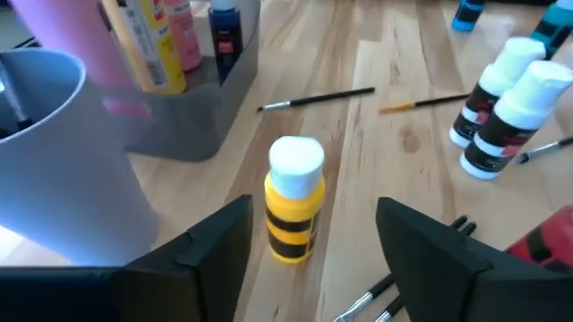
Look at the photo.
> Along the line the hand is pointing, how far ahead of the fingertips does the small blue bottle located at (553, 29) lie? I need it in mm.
262
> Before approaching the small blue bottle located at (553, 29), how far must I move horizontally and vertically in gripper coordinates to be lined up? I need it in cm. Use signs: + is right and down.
[+28.9, -8.6]
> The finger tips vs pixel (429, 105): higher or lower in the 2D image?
lower
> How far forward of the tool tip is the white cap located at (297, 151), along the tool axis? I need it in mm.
41
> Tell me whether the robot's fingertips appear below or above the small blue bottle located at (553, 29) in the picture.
below
